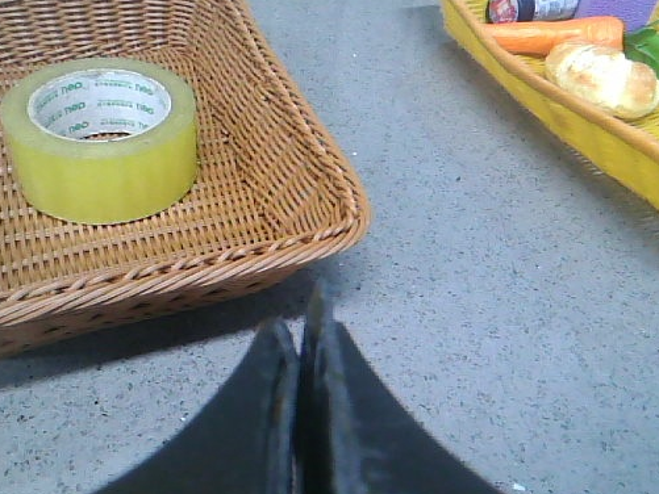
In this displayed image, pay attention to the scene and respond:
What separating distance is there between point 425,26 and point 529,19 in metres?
0.100

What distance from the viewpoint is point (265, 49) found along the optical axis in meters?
0.447

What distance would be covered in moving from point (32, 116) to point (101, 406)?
6.79 inches

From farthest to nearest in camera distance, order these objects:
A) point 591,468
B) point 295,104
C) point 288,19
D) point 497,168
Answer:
point 288,19 > point 497,168 > point 295,104 > point 591,468

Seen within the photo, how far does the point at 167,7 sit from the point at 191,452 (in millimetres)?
520

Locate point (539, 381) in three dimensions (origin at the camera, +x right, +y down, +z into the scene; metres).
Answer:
(0.111, 0.071, 0.349)

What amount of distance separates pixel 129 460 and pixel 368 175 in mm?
255

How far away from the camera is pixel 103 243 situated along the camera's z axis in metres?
0.370

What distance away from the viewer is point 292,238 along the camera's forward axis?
0.312 meters

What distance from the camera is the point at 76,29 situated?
0.509 metres

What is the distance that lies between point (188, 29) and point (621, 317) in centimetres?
39.4

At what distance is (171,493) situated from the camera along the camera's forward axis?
2.54 inches

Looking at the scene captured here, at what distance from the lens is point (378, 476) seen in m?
0.069

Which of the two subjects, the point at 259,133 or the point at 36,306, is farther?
the point at 259,133

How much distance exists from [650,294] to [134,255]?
31.0cm

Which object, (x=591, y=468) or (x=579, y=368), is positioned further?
(x=579, y=368)

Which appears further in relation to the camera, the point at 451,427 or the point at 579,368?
the point at 579,368

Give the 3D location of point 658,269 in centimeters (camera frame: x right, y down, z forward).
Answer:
(20.9, 1.4, 42.1)

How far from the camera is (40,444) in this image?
0.294 meters

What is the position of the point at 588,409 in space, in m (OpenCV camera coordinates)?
(0.132, 0.083, 0.340)

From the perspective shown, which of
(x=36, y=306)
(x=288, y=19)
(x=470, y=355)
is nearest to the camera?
(x=36, y=306)

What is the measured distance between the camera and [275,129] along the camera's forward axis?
0.413 metres

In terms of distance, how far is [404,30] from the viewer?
2.097 feet
